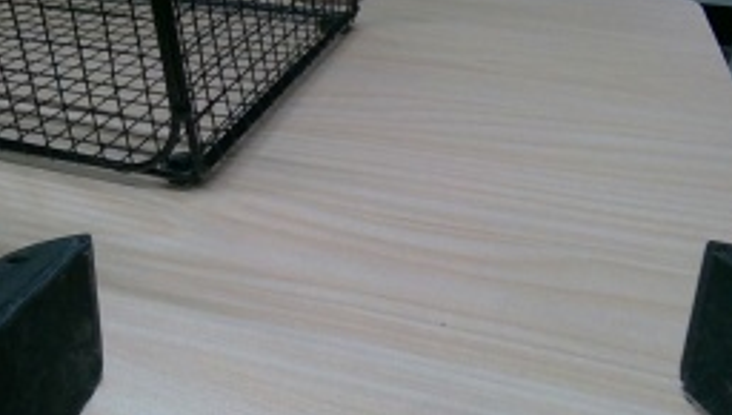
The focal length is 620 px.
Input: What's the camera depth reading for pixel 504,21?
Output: 41.6 centimetres
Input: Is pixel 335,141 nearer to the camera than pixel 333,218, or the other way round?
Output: Pixel 333,218
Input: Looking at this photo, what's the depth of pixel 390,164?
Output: 26.9 centimetres
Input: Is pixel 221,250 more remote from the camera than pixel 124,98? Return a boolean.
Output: False
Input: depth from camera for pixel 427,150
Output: 28.0 centimetres
